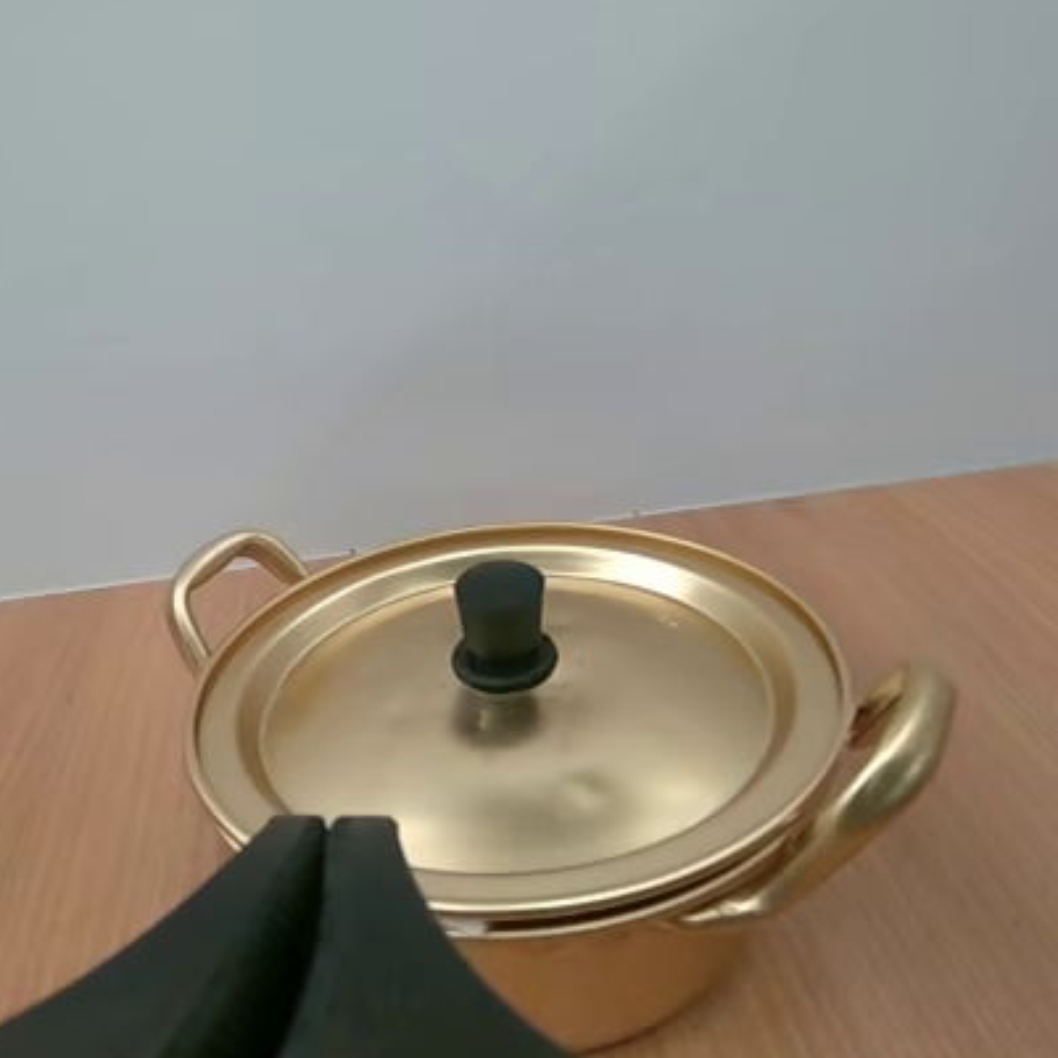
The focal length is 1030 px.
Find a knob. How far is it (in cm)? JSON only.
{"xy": [505, 655], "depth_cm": 24.9}
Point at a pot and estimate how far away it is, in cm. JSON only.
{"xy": [616, 742], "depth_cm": 23.1}
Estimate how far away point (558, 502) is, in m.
0.49
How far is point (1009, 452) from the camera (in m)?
0.50
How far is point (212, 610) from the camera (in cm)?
46.4
